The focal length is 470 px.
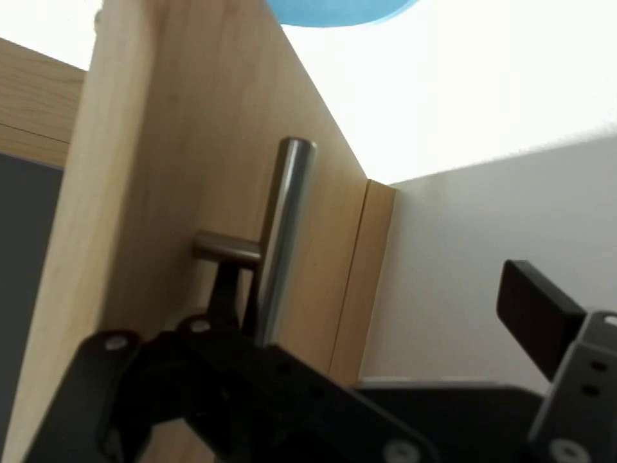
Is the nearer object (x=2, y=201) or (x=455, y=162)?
(x=2, y=201)

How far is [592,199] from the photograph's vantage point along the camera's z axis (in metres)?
0.41

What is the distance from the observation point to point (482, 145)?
493mm

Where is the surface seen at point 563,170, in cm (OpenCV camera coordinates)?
(22.8, -5.4, 43.3)

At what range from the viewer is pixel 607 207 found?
0.40 metres

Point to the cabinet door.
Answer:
(222, 151)

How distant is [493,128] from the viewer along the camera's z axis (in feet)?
1.60

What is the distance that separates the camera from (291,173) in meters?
0.15

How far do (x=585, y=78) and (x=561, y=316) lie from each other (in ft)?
1.28

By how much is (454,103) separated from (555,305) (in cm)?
43.5

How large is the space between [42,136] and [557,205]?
416mm

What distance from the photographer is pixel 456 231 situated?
49.6cm

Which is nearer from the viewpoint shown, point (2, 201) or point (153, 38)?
point (153, 38)

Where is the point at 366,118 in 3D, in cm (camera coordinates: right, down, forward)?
(7.3, -14.5, 60.8)

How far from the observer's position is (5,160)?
301 millimetres

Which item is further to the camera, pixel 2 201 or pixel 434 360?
pixel 434 360

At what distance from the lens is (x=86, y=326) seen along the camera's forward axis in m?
0.12

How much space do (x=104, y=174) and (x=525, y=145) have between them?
439 mm
